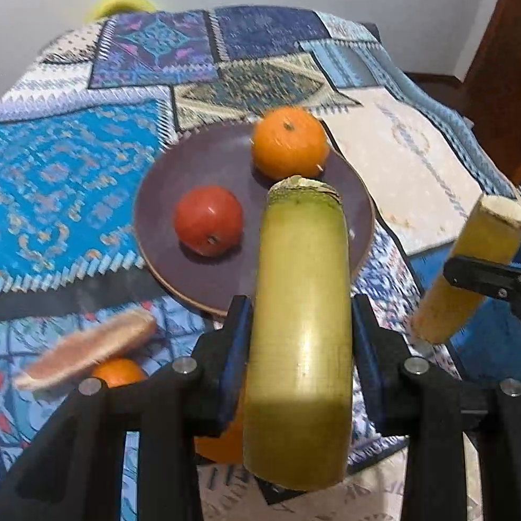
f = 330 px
If the orange near (288, 142) is struck on the side facing toward the tomato near (209, 213), which way does it get knocked from the camera's view, right or left? Return JSON.
Answer:
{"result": "right"}
Suppose the orange near (288, 142) is moved to where the tomato near (209, 213) now sits. Which way does it go in the image, left or right? Return JSON.
Answer:
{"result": "left"}
